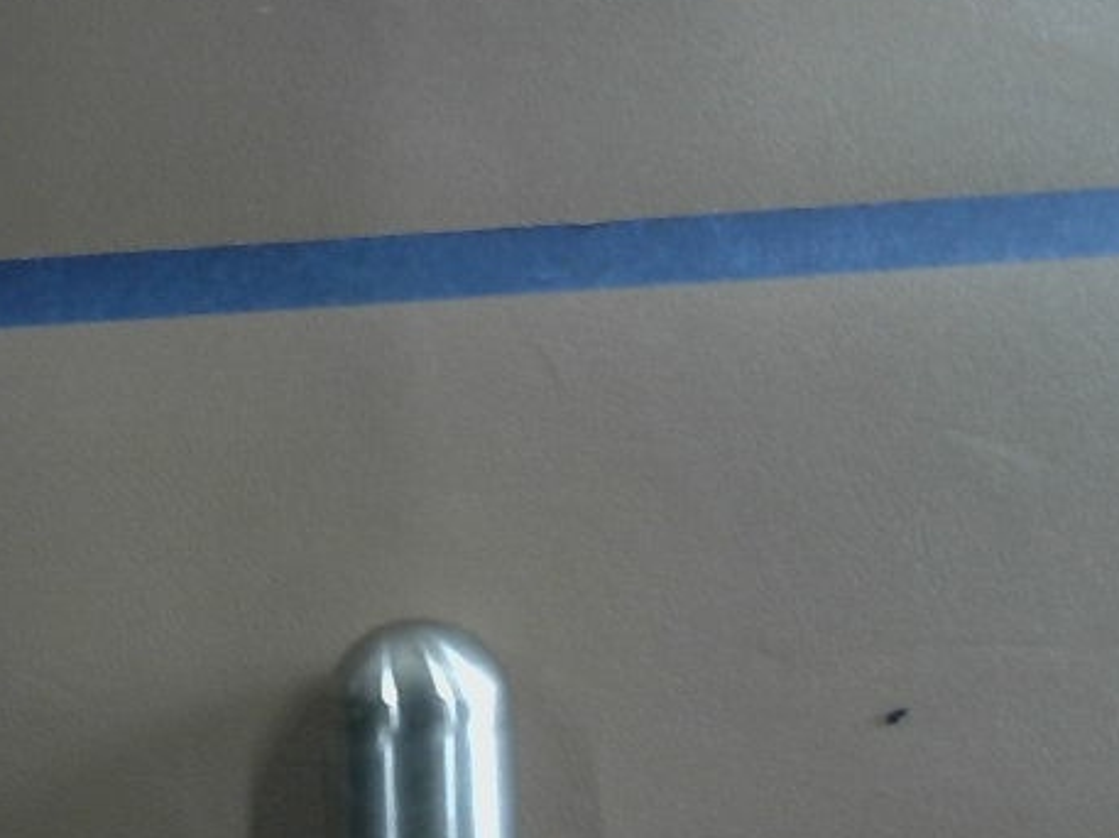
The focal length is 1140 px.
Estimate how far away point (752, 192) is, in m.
0.16
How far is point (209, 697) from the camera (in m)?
0.16
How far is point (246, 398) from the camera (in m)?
0.16
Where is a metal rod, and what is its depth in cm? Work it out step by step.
Pixel: (429, 751)
Edges: (344, 814), (513, 811)
Apparent size = sqrt((513 - 344)**2 + (814 - 811)**2) = 169 px
True size ~ 2.2 cm
Distance = focal length * true size / apparent size = 1140 * 2.2 / 169 = 14.8 cm
